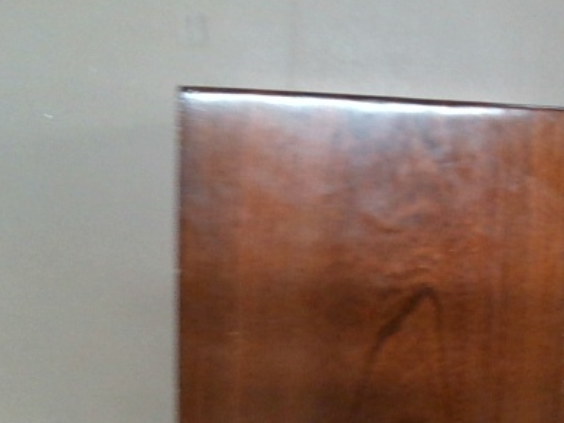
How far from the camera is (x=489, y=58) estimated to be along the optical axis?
51.6 cm

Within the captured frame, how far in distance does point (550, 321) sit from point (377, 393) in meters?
0.118

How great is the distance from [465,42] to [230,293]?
33.6 centimetres

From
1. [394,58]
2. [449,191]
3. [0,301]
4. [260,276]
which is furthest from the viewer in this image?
[0,301]

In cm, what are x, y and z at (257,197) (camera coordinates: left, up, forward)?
(1.4, 0.8, 34.7)

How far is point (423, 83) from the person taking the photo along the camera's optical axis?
528 mm

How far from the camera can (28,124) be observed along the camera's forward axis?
23.30 inches

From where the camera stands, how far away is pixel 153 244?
22.97 inches

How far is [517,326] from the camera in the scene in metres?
0.327

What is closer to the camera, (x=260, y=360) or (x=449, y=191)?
(x=449, y=191)

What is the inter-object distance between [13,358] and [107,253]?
0.514 feet

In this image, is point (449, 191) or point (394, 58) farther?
point (394, 58)

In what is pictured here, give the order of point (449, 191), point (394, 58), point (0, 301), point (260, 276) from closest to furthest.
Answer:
1. point (449, 191)
2. point (260, 276)
3. point (394, 58)
4. point (0, 301)

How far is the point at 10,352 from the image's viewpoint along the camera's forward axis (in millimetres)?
618

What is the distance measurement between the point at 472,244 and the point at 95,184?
397 millimetres

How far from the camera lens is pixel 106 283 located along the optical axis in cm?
59.5

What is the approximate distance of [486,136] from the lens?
323mm

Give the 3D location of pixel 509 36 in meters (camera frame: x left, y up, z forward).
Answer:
(-0.214, 0.164, 0.512)

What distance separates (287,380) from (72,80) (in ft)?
1.259

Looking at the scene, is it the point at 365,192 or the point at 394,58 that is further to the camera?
the point at 394,58

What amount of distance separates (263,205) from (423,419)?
0.170 metres

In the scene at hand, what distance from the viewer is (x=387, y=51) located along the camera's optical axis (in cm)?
53.1

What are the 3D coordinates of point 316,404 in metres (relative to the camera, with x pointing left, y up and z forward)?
(-0.022, -0.124, 0.353)
